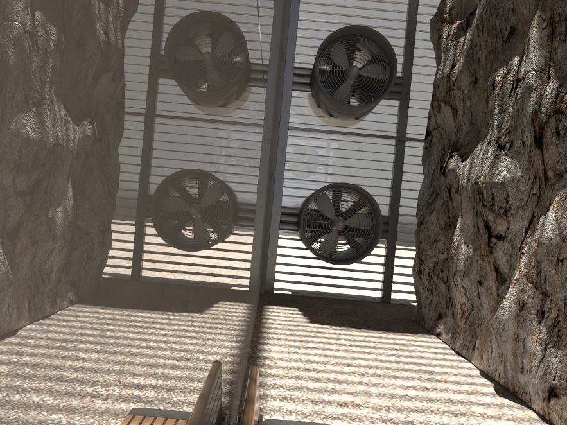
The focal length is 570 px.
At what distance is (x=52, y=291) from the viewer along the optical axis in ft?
1.28

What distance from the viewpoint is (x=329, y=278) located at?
12.3 meters

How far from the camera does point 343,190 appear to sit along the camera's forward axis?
37.3ft

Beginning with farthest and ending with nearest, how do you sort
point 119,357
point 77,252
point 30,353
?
point 119,357 > point 77,252 > point 30,353

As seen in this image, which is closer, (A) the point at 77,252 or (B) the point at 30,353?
(B) the point at 30,353

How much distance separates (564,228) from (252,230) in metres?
3.09

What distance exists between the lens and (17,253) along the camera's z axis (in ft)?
1.09

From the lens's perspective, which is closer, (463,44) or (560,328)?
(560,328)

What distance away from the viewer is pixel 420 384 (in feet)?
20.0

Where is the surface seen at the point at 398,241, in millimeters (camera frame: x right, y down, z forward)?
(2529, 645, 12528)

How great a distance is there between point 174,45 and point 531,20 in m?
6.85

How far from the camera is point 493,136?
23.5ft

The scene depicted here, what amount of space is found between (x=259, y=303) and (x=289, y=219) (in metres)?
2.40

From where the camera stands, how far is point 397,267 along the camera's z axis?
1252 centimetres

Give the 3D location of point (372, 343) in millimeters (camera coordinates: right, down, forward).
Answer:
(1259, 1854, 8004)

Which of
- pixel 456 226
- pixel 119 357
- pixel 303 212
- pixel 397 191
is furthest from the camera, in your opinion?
pixel 397 191

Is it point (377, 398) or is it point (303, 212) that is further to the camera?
point (303, 212)

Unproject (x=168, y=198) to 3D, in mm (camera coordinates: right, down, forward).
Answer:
(-158, -20, 785)

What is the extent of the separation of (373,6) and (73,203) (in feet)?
43.0

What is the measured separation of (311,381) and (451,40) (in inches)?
249

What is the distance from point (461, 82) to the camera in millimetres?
8691

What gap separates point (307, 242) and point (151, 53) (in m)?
10.4

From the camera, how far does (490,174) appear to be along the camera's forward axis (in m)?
6.85
